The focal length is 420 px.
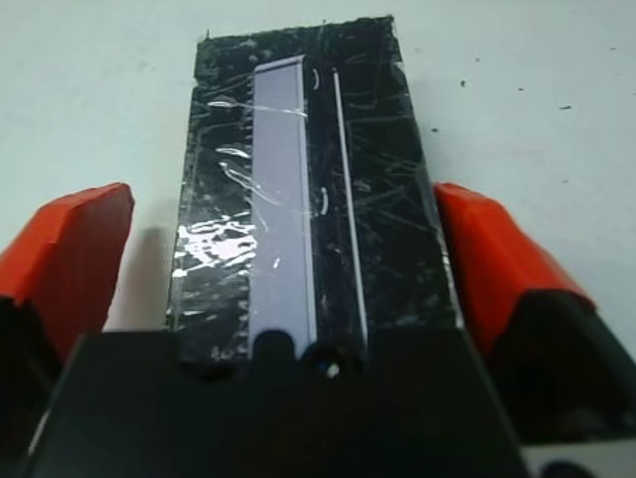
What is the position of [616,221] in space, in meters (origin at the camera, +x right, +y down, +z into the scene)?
(0.094, -0.006, 0.145)

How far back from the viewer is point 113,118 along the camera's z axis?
161 millimetres

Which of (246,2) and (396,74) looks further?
(246,2)

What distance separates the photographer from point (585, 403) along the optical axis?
7.1cm

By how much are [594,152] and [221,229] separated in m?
0.134

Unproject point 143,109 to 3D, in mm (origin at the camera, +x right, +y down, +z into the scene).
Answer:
(-70, -52, 163)

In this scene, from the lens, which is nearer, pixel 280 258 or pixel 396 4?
pixel 280 258

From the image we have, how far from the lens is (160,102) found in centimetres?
16.5

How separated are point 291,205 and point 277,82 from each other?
41 mm

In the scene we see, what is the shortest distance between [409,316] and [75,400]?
60 millimetres

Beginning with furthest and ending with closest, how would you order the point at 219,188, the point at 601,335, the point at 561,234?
the point at 561,234 > the point at 219,188 > the point at 601,335

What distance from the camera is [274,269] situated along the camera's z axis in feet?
0.297

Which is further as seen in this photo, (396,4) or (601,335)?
(396,4)

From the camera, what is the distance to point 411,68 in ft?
0.568

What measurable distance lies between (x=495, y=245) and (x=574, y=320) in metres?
0.021

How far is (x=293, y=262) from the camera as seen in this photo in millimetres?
91

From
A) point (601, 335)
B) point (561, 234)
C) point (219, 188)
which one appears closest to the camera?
point (601, 335)

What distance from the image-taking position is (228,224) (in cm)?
9.6

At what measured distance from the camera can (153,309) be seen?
13.1 cm

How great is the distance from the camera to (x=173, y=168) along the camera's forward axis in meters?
0.153

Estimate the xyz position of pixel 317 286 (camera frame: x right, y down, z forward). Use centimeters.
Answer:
(0.0, 1.0, 8.9)

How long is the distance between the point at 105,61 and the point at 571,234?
0.189 metres

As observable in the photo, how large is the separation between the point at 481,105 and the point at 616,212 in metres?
0.057
